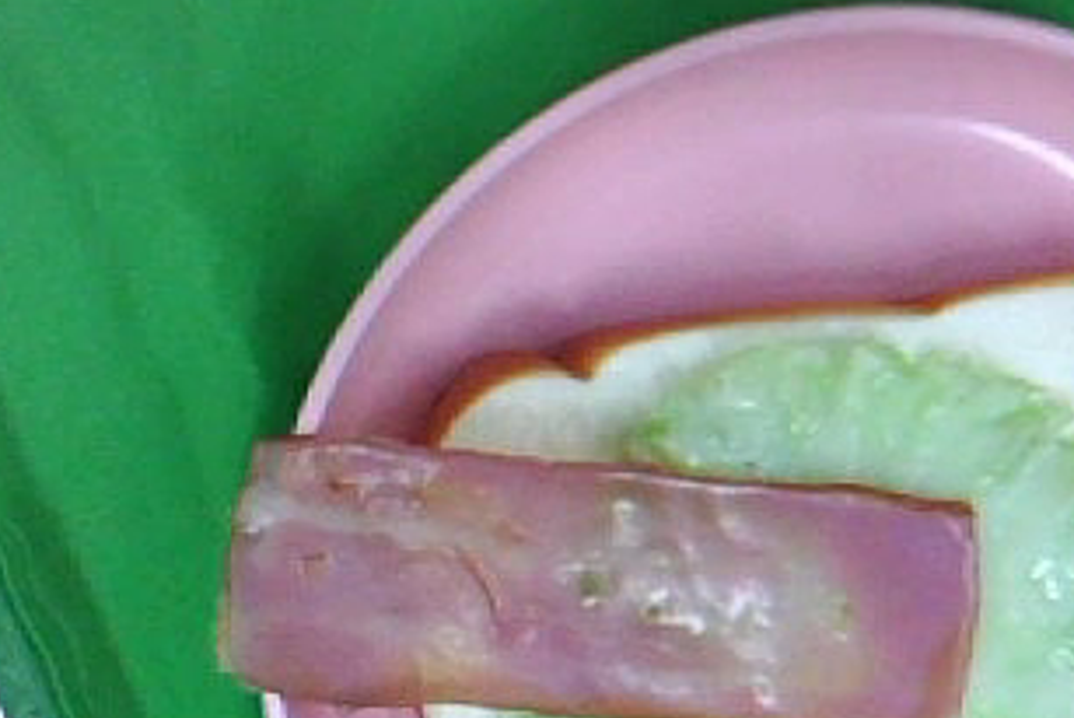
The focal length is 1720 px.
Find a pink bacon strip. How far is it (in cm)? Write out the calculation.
Position in the image: (404, 572)
Edges: (229, 564), (973, 607)
Size in pixels = √((973 − 229)² + (607 − 564)²) = 745 px
Actual size ≈ 12.3 cm
Distance = focal length × actual size ÷ size in pixels = 1720 × 12.3 ÷ 745 = 28.4 cm
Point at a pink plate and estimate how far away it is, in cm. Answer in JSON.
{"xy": [830, 152], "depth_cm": 30.3}
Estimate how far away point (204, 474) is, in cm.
31.1
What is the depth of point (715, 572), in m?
0.286
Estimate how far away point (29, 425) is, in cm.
30.7
